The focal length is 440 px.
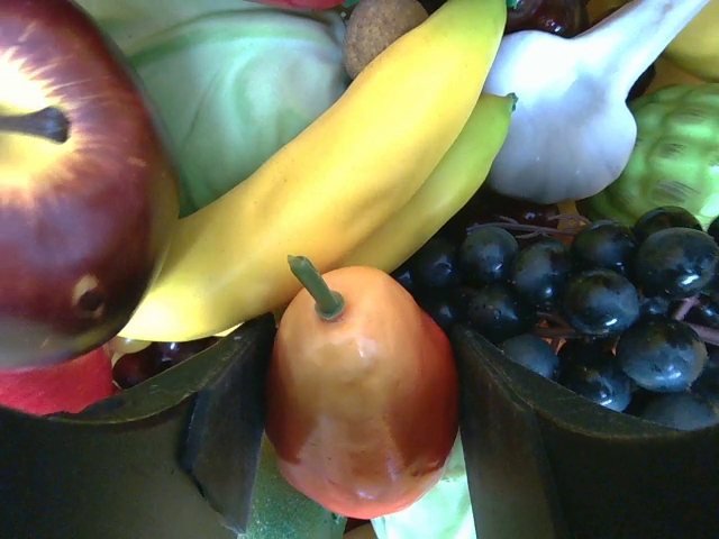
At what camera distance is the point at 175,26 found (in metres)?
0.11

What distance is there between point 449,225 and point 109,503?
122mm

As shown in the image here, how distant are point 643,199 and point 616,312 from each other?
0.245ft

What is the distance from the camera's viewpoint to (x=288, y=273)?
10.9 cm

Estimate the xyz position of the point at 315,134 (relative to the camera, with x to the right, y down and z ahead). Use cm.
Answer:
(-1.2, -3.3, 10.3)

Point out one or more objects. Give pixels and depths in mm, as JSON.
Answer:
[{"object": "red apple", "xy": [67, 192], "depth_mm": 80}, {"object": "red-orange pear", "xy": [360, 417], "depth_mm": 104}]

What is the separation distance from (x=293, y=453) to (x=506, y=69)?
5.21 inches

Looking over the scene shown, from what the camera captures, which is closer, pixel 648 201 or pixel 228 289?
pixel 228 289

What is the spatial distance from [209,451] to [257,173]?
0.213ft

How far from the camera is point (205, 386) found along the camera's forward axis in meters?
0.09

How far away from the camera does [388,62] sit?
0.10 m

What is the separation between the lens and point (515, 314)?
12.3 centimetres

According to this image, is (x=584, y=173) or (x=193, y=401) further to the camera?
(x=584, y=173)

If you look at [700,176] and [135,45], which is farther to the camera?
[700,176]

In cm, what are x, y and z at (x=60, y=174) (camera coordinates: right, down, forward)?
(-5.6, -1.8, 8.0)

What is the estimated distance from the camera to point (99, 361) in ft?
0.51

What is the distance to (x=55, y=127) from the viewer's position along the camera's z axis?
8.1cm

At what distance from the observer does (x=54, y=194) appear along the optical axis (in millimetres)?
79
